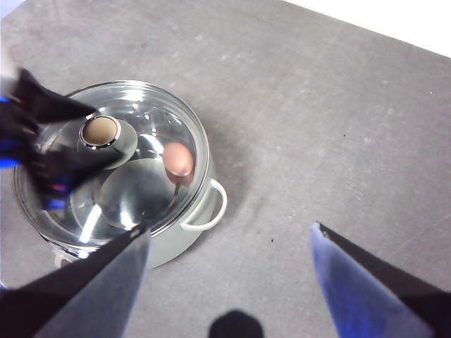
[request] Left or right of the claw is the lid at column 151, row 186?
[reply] For the lid, it's left.
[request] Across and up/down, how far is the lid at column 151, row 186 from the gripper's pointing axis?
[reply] It's 0.128 m to the left and 0.141 m down in the gripper's frame.
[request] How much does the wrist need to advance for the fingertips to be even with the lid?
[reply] 0.353 m or so.
